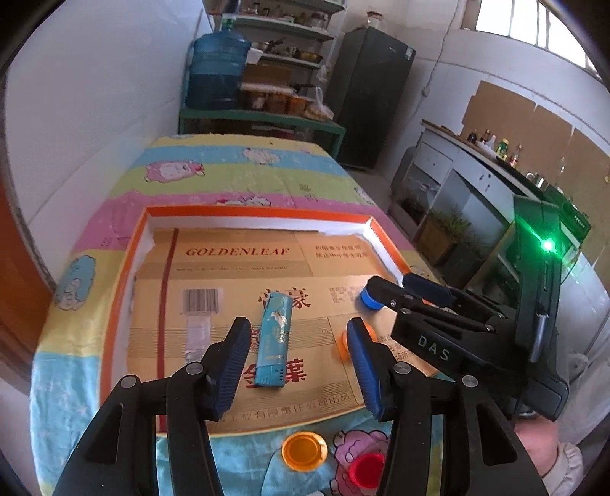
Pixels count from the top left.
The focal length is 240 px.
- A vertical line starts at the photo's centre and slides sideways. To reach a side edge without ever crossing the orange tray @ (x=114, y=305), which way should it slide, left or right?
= right
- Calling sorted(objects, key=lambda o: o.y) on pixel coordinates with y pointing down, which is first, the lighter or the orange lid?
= the lighter
